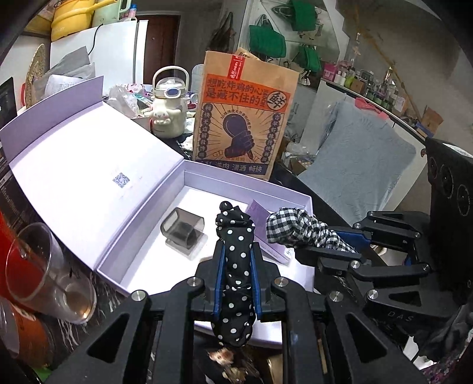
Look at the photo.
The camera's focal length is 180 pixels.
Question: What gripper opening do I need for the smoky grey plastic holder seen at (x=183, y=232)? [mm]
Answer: 53 mm.

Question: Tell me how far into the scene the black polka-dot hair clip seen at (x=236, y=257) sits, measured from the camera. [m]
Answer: 0.106 m.

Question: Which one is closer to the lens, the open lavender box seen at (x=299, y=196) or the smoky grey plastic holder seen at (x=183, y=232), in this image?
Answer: The smoky grey plastic holder.

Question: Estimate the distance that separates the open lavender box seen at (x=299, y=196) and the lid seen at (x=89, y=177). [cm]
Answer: 30.7 cm.

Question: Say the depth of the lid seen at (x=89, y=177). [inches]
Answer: 6.8 in.

